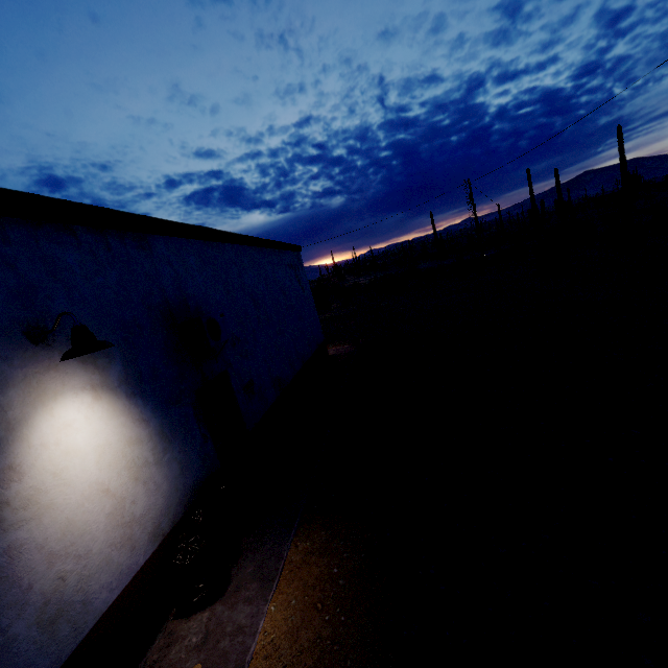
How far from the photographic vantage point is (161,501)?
4.34 m

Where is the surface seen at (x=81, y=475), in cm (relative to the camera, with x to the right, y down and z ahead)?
(-260, 146, 345)

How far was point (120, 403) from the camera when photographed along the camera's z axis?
13.4ft

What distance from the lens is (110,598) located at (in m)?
3.44

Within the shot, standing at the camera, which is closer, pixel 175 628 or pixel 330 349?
pixel 175 628

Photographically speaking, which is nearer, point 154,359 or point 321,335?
point 154,359

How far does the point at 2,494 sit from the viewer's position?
110 inches

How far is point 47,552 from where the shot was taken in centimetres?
300

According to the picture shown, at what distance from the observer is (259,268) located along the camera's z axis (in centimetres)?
951

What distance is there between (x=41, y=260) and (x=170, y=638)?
173 inches

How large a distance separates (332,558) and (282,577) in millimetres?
657

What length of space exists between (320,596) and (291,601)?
1.13 feet

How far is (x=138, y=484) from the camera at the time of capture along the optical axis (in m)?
4.06

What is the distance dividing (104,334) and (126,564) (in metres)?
2.62

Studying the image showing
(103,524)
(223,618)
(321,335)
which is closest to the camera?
(103,524)

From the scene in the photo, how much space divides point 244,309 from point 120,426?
4.36 m

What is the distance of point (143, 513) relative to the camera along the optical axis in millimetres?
4043

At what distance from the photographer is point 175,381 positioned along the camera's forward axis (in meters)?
5.12

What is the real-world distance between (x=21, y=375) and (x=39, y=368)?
0.55 ft

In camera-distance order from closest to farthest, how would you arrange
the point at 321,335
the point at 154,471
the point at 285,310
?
the point at 154,471 → the point at 285,310 → the point at 321,335

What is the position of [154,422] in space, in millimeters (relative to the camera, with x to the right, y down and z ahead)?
(-2433, 1199, 4539)

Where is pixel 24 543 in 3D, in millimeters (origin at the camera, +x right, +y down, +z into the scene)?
(-2644, 1788, 2854)
